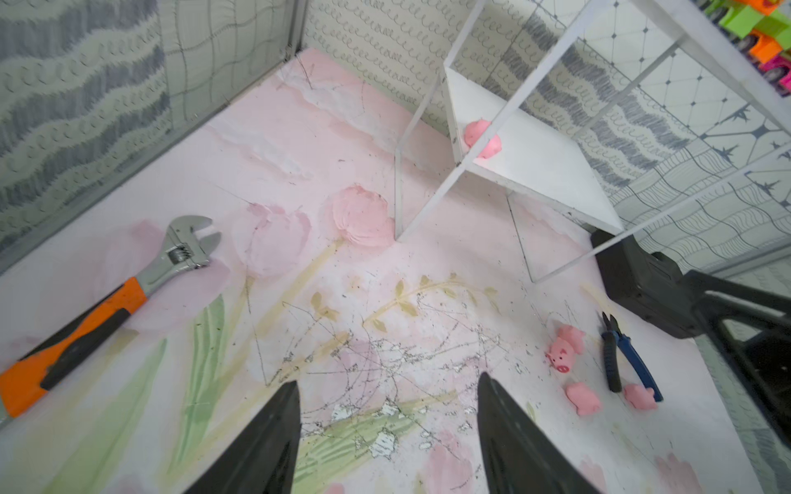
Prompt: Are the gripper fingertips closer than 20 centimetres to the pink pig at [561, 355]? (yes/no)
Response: No.

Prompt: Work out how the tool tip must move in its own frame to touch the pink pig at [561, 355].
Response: Right 25.7 centimetres; down 24.3 centimetres; forward 23.4 centimetres.

